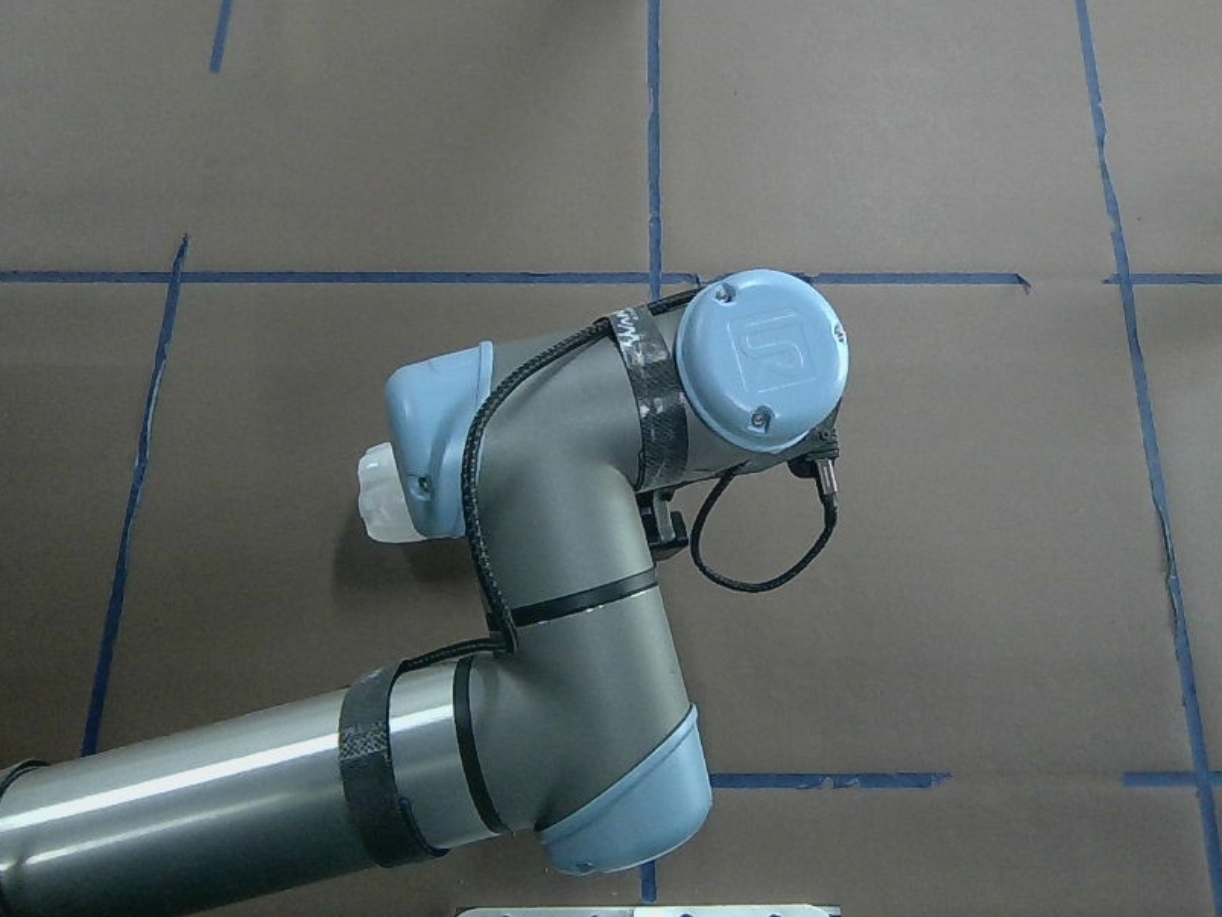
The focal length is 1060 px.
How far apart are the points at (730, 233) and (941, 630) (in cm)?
37.0
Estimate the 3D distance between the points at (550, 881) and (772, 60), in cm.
71.3
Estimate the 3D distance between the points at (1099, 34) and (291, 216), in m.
0.751
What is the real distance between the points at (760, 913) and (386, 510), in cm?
37.9
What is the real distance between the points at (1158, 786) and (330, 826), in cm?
59.6
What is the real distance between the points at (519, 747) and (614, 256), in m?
0.550
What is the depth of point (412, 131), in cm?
94.3
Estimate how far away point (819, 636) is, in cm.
79.3
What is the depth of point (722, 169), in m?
0.937
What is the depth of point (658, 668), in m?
0.436
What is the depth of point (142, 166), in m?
0.932
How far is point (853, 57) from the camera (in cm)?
97.8
